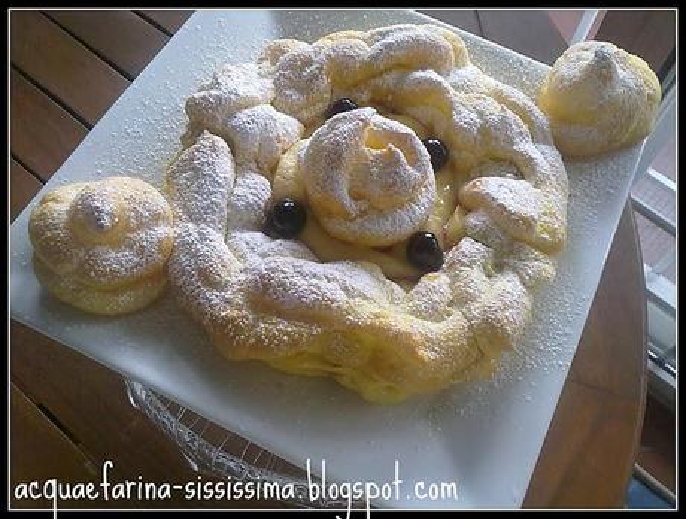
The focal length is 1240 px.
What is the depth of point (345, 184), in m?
0.583
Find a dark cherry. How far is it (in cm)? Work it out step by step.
Pixel: (285, 219)
Endpoints: (266, 233), (301, 205)
Span in the image = sqrt((301 - 266)^2 + (233 - 205)^2) = 45 px
Actual span: about 2.2 cm
Distance = focal length * actual span / span in the image = 1240 * 2.2 / 45 = 60.6 cm
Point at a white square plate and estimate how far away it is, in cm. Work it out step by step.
Pixel: (324, 409)
Endpoints: (64, 163), (552, 413)
Span in the image = sqrt((552 - 64)^2 + (413 - 163)^2) = 548 px
Actual span: about 25.6 cm
Distance = focal length * actual span / span in the image = 1240 * 25.6 / 548 = 57.9 cm
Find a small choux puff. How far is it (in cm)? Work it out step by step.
Pixel: (103, 243)
Endpoints: (30, 237), (170, 249)
Span in the image = sqrt((170 - 30)^2 + (249 - 237)^2) = 141 px
Actual span: about 6.6 cm
Distance = focal length * actual span / span in the image = 1240 * 6.6 / 141 = 58.0 cm
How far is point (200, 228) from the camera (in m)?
0.586
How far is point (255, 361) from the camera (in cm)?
57.7
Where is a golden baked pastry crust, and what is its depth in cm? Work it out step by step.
Pixel: (343, 255)
Endpoints: (176, 240), (564, 184)
Span in the image = sqrt((564 - 176)^2 + (240 - 184)^2) = 392 px
Actual span: about 18.6 cm
Distance = focal length * actual span / span in the image = 1240 * 18.6 / 392 = 58.8 cm
